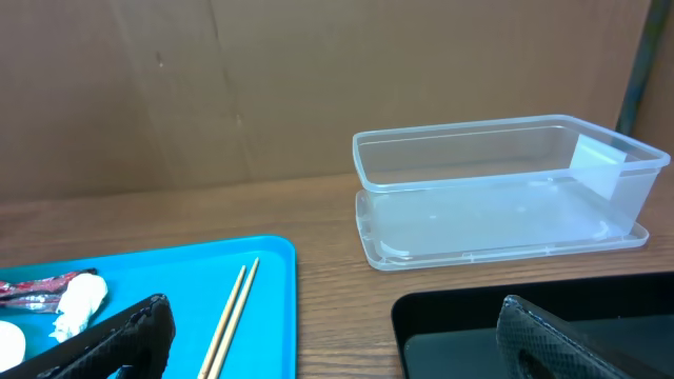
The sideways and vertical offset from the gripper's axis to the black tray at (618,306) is 24.8 centimetres right and 14.6 centimetres down.
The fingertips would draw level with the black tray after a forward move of 15.6 centimetres.
